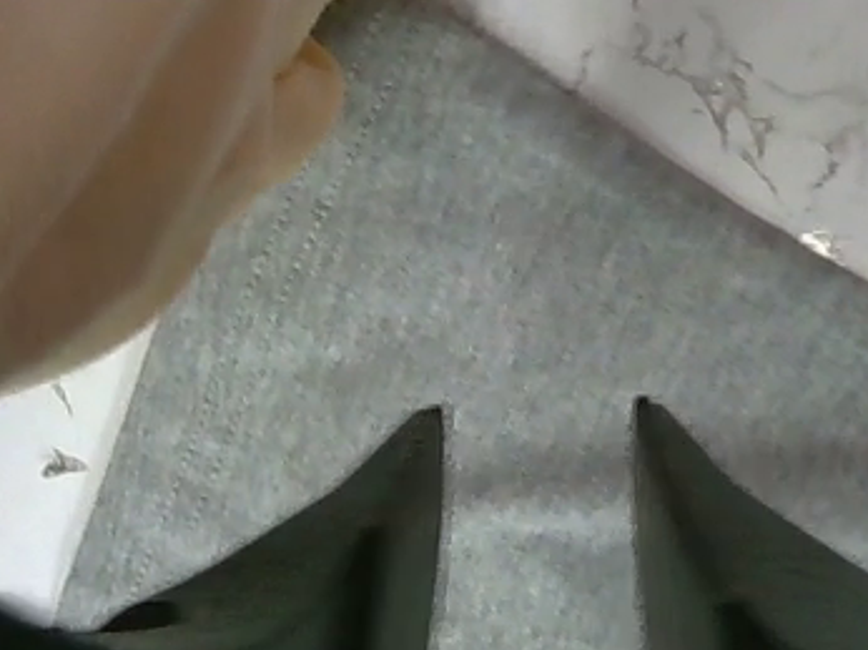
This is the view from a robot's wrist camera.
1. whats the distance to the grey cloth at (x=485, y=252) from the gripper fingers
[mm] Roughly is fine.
45 mm
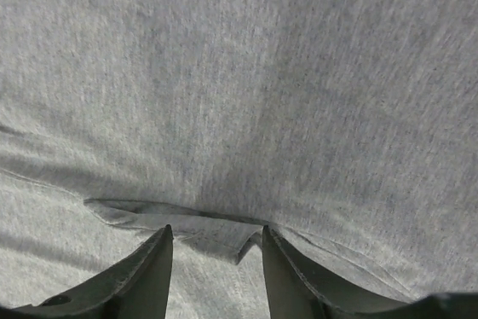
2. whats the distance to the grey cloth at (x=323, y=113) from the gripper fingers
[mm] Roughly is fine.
71 mm
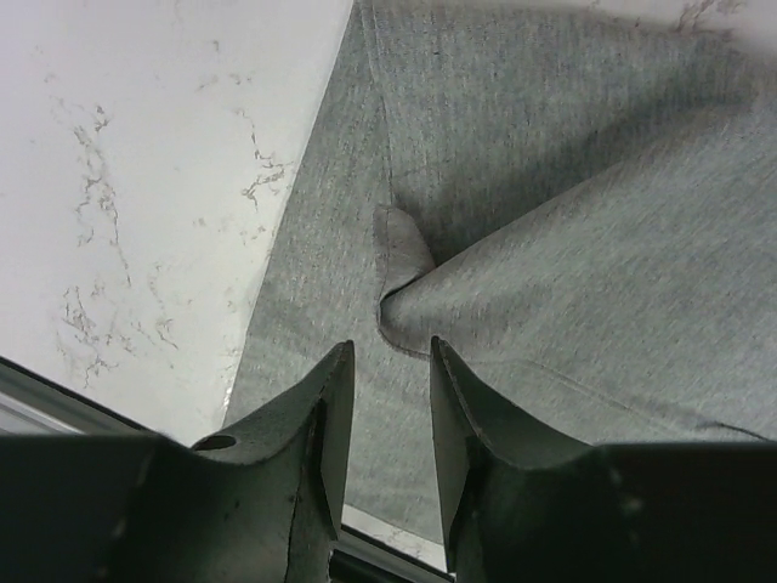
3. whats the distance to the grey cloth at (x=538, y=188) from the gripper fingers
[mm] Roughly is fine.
88 mm
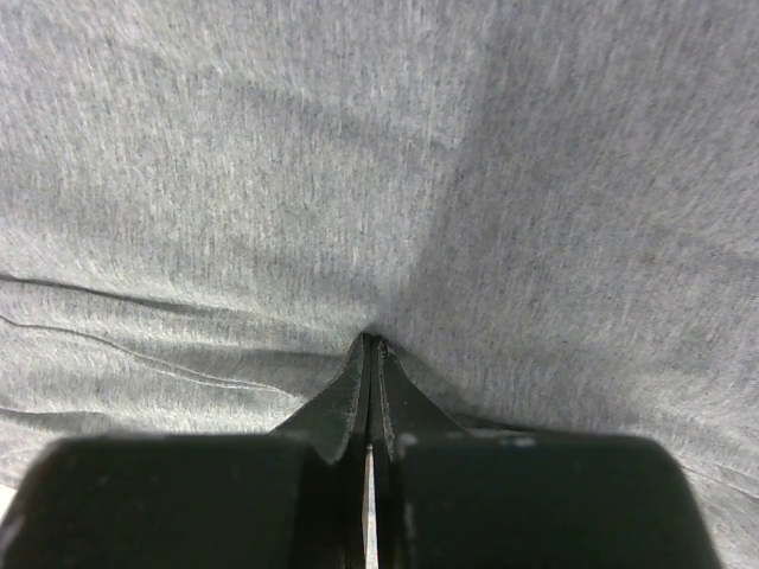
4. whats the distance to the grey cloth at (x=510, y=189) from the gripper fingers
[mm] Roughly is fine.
66 mm
